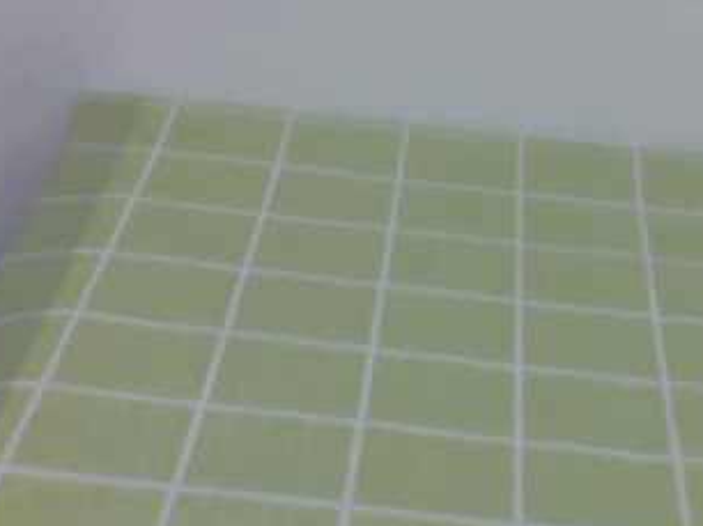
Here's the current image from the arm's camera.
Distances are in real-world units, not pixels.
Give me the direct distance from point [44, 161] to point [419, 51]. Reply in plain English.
I get 172 millimetres.

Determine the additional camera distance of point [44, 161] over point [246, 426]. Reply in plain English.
Roughly 194 millimetres farther from the camera.

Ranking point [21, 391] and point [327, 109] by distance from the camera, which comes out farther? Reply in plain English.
Point [327, 109].

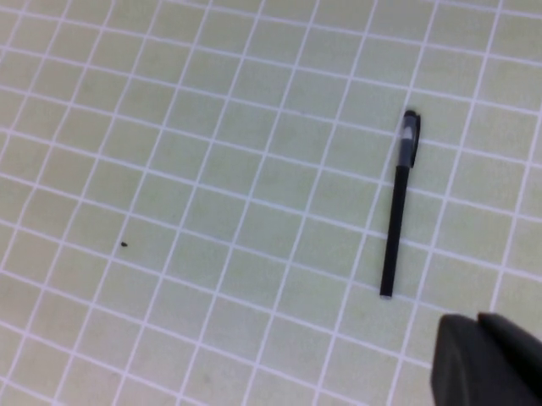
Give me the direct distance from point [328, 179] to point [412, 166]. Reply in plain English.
I get 64 millimetres.

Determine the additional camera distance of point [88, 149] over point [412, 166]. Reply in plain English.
Roughly 60 millimetres farther from the camera.

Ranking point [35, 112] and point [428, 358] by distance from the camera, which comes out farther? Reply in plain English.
Point [35, 112].

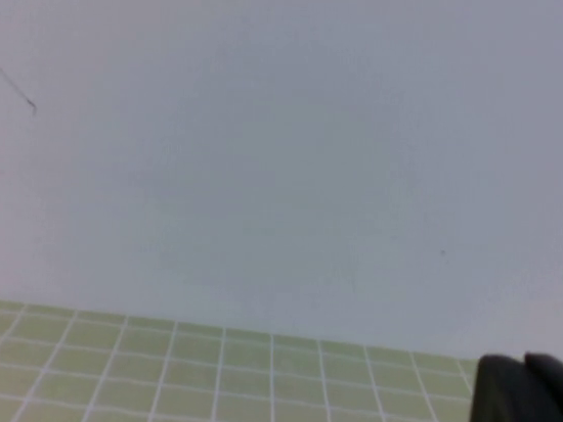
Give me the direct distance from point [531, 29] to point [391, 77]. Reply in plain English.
I get 115 millimetres.

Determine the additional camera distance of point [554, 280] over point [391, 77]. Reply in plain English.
Roughly 79 millimetres farther from the camera.

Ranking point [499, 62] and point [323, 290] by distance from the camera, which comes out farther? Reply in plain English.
Point [323, 290].

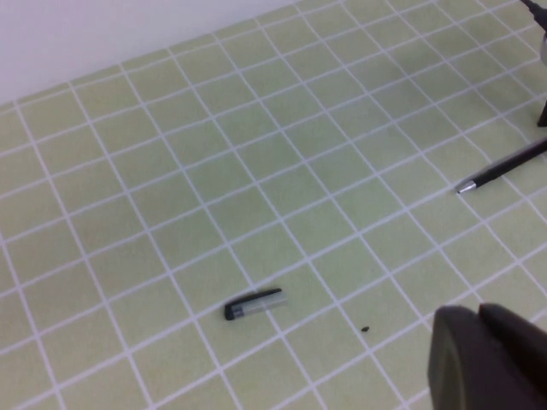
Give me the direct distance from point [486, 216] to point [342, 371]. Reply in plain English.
I get 187 millimetres.

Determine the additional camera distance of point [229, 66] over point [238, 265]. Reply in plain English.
Roughly 118 millimetres farther from the camera.

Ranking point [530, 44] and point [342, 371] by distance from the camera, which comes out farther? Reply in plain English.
Point [530, 44].

